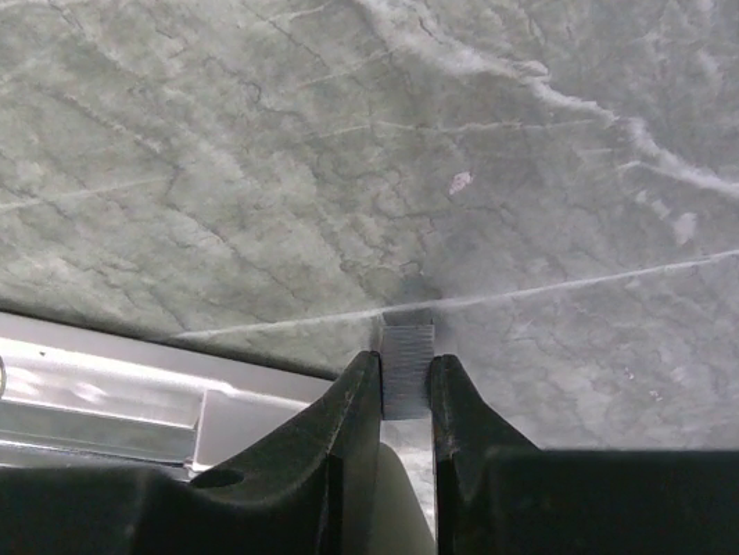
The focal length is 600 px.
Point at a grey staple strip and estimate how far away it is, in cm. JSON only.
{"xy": [406, 340], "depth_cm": 14.3}
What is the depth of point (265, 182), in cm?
11.4
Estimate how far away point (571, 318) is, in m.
0.15
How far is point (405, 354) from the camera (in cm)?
14.3
